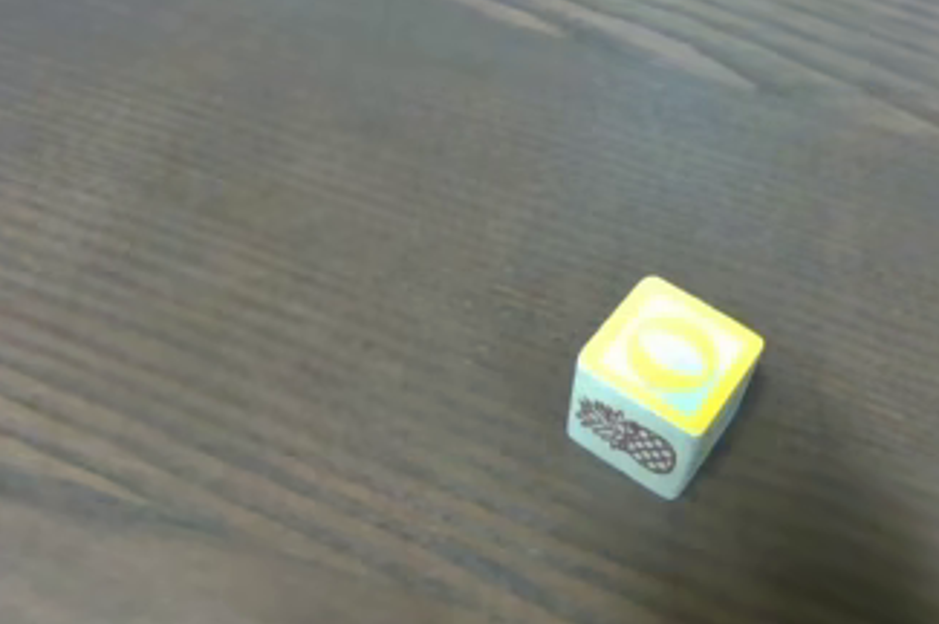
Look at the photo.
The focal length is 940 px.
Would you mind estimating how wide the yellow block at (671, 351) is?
2.9 centimetres.

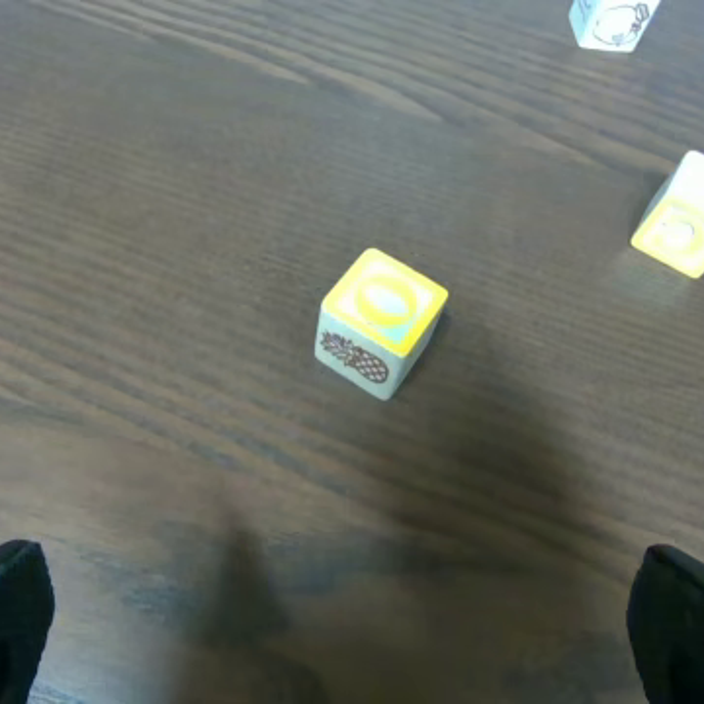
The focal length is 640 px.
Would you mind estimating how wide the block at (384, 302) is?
3.2 centimetres.

